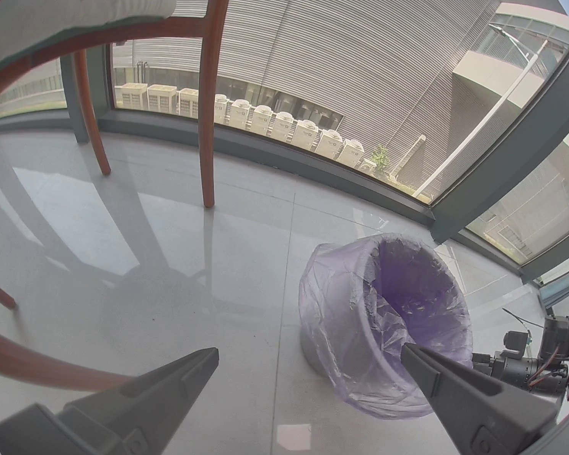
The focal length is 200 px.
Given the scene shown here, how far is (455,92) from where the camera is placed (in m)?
0.427

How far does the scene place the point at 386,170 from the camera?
0.698 meters

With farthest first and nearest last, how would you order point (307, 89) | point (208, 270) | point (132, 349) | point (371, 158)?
point (371, 158), point (307, 89), point (208, 270), point (132, 349)

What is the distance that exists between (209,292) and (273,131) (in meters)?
0.547

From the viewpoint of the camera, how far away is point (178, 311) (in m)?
0.330

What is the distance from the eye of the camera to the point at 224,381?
0.278 metres

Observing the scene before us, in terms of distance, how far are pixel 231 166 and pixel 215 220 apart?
0.716ft

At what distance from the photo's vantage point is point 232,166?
0.611 m

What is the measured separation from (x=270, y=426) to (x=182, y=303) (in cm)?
27.7

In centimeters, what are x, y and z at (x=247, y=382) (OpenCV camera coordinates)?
(-7.3, 26.8, 28.5)

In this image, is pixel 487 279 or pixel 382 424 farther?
pixel 487 279

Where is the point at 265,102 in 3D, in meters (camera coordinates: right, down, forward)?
(-0.066, -0.397, 0.585)

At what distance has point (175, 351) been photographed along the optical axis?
0.937ft

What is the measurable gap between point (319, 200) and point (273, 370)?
0.493 m

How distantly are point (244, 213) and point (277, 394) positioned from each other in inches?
16.15

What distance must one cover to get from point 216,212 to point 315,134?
1.379ft

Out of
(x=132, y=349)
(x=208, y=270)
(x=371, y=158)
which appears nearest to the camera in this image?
(x=132, y=349)

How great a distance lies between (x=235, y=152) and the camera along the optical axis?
2.072 ft

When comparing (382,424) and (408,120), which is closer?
(382,424)

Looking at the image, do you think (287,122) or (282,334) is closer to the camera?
(282,334)

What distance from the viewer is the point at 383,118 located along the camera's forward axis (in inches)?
22.10

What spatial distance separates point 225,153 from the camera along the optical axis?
635 mm

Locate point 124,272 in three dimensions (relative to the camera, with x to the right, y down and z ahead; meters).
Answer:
(-0.326, 0.081, 0.337)
